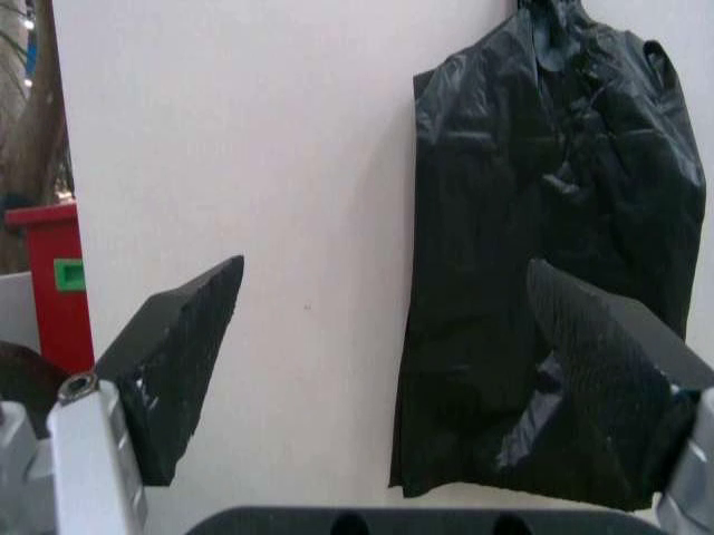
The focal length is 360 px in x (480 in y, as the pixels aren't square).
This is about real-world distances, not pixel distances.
The spot at pixel (510,322) and the spot at pixel (333,165) are 264 mm apart.
The actual distance between the spot at pixel (457,227) and the spot at pixel (476,480) is close to 267 mm.
Of the spot at pixel (530,380) and the spot at pixel (457,227), the one sitting further away is the spot at pixel (530,380).
From where the picture was taken, the spot at pixel (497,417) is about 485 mm away.
